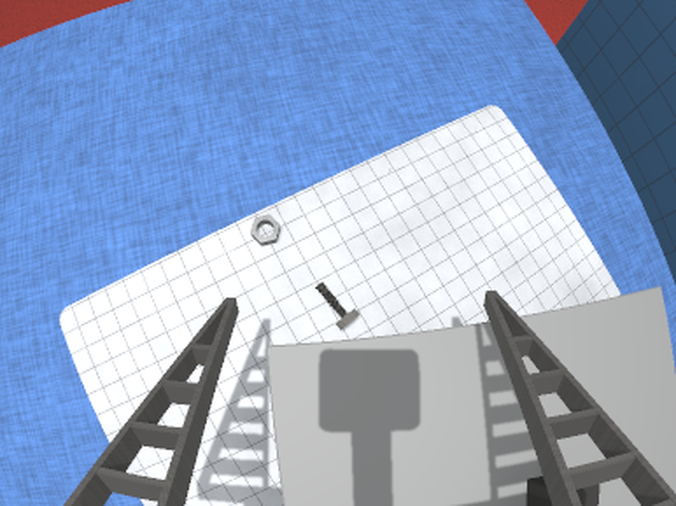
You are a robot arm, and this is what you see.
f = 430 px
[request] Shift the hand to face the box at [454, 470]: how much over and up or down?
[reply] 4.0 centimeters right and 6.9 centimeters down
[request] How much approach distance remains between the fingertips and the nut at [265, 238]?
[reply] 8.4 centimeters
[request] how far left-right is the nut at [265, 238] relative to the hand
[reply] 5.5 centimeters left
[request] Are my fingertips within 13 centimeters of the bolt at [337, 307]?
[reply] yes
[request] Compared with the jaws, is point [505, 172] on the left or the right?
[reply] right
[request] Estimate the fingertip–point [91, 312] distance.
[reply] 17.8 centimeters
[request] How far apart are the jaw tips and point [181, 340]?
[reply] 12.8 centimeters
